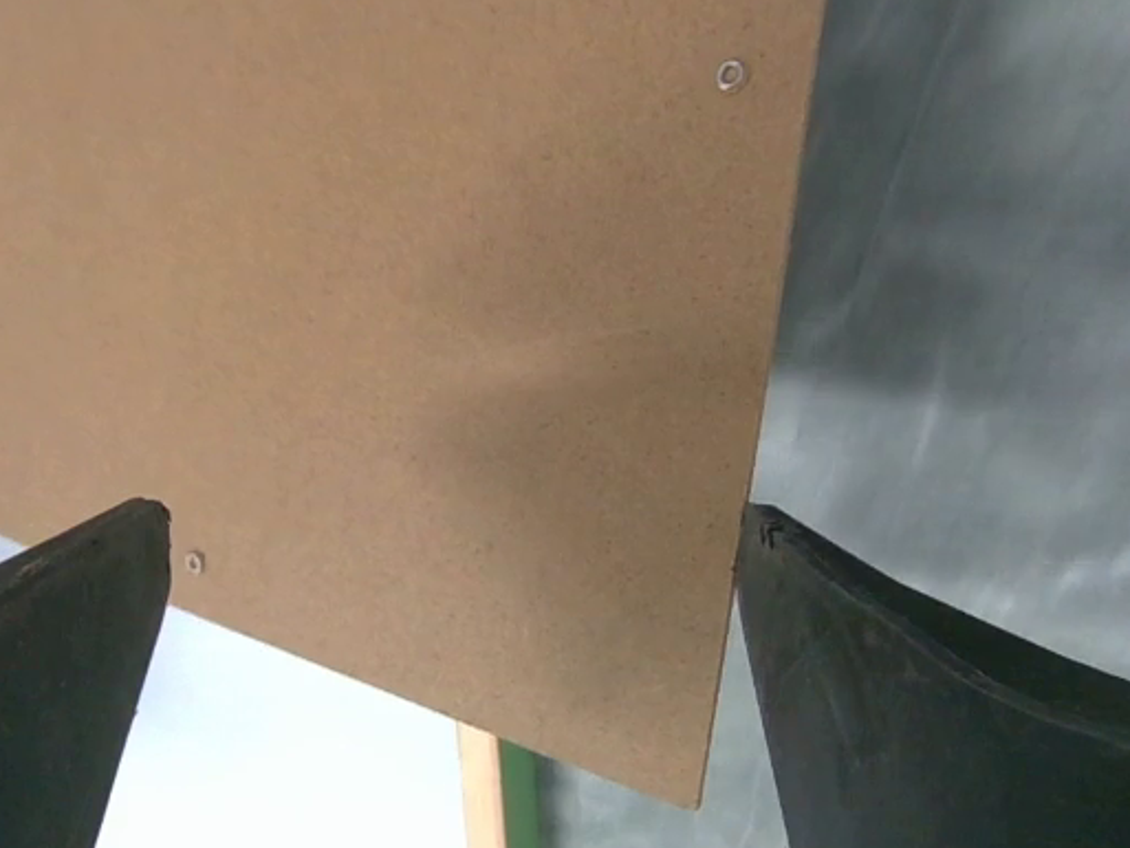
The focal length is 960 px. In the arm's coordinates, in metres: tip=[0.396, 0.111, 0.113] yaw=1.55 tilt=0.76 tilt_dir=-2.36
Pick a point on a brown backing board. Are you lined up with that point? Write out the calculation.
Brown backing board: at (238, 194)
Spot straight below the gripper: (535, 460)
Offset right in the picture: about -0.080 m
Offset up in the picture: about 0.039 m
Picture right, in the arm's axes = (cos(yaw), sin(yaw)) = (cos(1.55), sin(1.55)) = (0.021, 1.000)
Picture up, in the arm's axes = (-sin(yaw), cos(yaw)) = (-1.000, 0.021)
Move = offset right * picture right + offset up * picture up = -0.080 * (0.021, 1.000) + 0.039 * (-1.000, 0.021) = (-0.041, -0.079) m
Goal = tip + move = (0.396, 0.111) + (-0.041, -0.079) = (0.355, 0.032) m
Length of the move = sqrt((-0.041)^2 + (-0.079)^2) = 0.089 m
Lined up (within 0.02 m)? 0.089 >= 0.02, so no
